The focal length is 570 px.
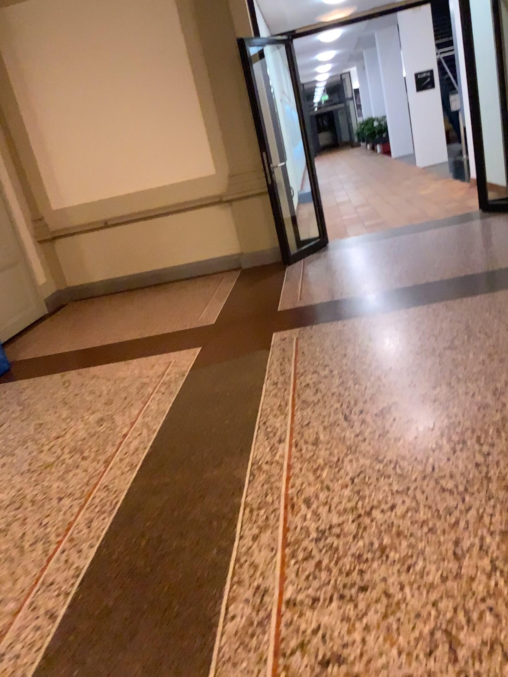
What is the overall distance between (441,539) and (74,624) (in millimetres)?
1231

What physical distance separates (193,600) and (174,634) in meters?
0.13

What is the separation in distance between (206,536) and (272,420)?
86 centimetres

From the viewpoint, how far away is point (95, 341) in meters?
4.96

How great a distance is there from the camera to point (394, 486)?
216 cm

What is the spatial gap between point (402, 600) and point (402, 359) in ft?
5.82

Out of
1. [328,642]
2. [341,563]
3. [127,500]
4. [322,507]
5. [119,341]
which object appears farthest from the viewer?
[119,341]

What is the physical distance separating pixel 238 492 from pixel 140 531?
42 cm

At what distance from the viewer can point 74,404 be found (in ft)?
12.2

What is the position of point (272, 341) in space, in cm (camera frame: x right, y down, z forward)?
(14, 7, 400)

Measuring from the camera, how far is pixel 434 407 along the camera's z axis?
8.68 feet

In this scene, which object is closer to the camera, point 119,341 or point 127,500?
point 127,500

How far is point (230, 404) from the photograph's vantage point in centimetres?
317

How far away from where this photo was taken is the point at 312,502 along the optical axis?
2172mm

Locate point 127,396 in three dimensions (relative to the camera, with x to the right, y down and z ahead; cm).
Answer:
(-81, 42, 366)

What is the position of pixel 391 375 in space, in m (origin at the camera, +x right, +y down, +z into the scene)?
(0.76, 0.24, 3.08)

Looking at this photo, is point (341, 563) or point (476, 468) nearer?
point (341, 563)

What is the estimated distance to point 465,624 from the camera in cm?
152

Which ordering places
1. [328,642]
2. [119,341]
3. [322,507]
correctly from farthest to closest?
[119,341] > [322,507] > [328,642]

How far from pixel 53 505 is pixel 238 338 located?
6.57 ft

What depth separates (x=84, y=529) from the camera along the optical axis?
234cm

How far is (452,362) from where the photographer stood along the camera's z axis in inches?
120

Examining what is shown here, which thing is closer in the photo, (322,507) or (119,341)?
(322,507)
